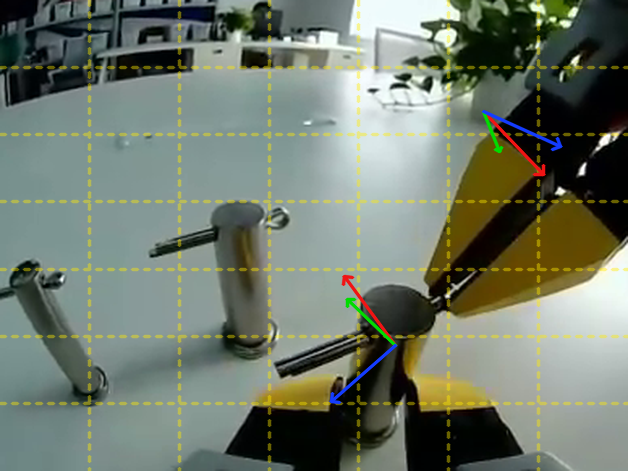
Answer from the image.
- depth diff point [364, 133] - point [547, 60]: 0.352 m
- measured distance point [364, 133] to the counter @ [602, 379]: 0.387 m
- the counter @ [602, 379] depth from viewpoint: 0.124 m
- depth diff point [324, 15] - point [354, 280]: 4.097 m
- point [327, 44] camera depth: 3.334 m
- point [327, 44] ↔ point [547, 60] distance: 3.828 m
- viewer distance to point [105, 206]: 0.234 m
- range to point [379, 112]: 0.557 m
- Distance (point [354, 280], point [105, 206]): 0.199 m
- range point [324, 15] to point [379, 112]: 4.786 m
